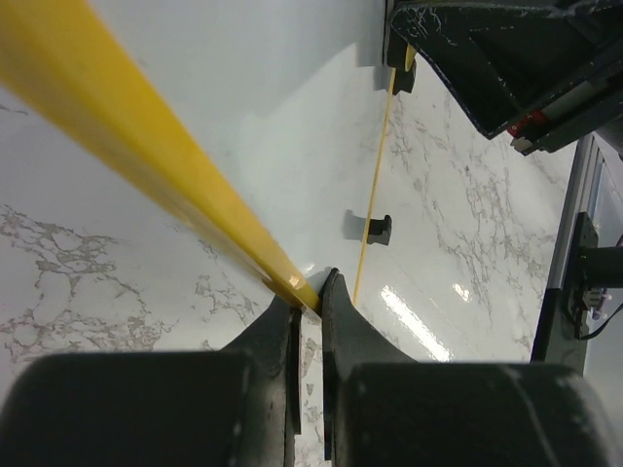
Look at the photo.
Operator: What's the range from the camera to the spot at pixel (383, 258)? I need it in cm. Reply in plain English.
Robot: The camera is 32.2 cm from the spot at pixel (383, 258).
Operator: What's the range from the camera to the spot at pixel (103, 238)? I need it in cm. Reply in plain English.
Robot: The camera is 19.3 cm from the spot at pixel (103, 238).
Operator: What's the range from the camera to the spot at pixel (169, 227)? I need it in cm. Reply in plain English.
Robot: The camera is 21.4 cm from the spot at pixel (169, 227).
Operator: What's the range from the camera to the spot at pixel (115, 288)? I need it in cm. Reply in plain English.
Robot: The camera is 19.4 cm from the spot at pixel (115, 288).
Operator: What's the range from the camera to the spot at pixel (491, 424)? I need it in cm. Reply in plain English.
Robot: The camera is 3.1 cm from the spot at pixel (491, 424).
